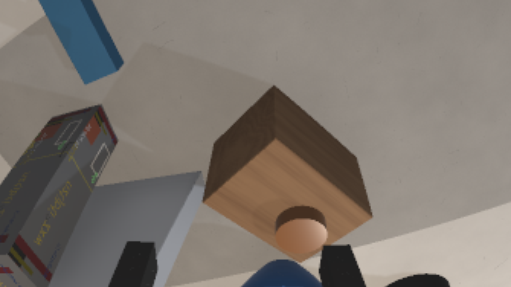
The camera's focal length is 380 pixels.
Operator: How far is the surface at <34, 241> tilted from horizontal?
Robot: About 90 degrees.
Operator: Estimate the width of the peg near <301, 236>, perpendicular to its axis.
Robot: About 29 millimetres.
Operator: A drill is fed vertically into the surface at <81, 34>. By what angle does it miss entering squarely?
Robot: About 0 degrees.
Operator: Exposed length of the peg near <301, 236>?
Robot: About 10 millimetres.
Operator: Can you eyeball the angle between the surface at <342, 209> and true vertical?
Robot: About 90 degrees.
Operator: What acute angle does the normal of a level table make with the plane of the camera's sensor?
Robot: About 55 degrees.
